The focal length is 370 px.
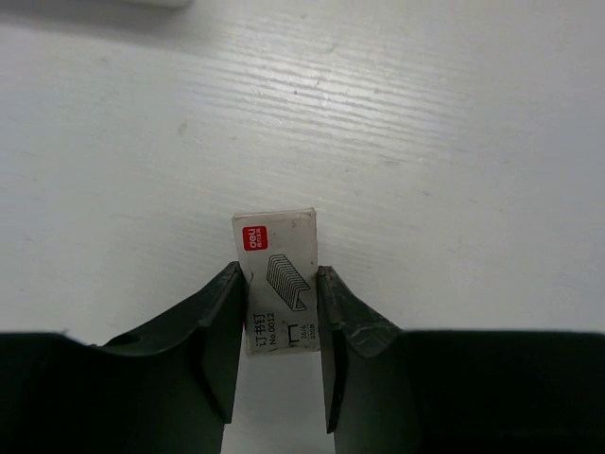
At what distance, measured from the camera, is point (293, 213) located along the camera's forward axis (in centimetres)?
13.2

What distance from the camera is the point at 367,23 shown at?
0.170m

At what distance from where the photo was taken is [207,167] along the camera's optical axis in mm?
181

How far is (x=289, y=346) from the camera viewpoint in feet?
0.457

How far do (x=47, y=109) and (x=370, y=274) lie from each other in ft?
0.583

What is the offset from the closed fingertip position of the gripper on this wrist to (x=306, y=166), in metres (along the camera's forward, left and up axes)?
(0.031, -0.011, 0.048)

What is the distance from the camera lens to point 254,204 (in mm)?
184

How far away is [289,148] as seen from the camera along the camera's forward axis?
17.9cm

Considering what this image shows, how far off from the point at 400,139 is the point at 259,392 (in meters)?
0.150

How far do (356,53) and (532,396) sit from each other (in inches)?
6.78

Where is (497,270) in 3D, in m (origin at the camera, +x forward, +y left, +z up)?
(0.188, -0.103, -0.020)

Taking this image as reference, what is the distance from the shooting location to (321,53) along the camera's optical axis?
6.80 inches

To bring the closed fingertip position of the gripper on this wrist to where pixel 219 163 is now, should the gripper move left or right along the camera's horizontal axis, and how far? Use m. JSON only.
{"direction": "left", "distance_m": 0.031}

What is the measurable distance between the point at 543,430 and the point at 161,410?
54 millimetres

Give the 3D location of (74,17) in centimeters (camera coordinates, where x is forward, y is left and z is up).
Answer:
(17.1, 10.3, 9.9)

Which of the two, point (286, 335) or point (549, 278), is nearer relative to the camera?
point (286, 335)

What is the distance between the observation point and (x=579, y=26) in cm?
17.0

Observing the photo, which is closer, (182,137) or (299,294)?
(299,294)

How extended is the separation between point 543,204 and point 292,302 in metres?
0.138

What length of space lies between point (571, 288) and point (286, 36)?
189 millimetres

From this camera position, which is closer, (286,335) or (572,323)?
(286,335)

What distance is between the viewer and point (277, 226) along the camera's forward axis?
13.0 centimetres

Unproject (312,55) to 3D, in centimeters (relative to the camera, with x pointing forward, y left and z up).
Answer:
(17.3, -0.8, 8.2)

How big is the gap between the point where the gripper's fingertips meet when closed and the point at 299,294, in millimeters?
16

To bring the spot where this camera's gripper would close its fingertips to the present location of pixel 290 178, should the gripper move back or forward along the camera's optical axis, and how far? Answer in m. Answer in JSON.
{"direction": "forward", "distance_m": 0.032}
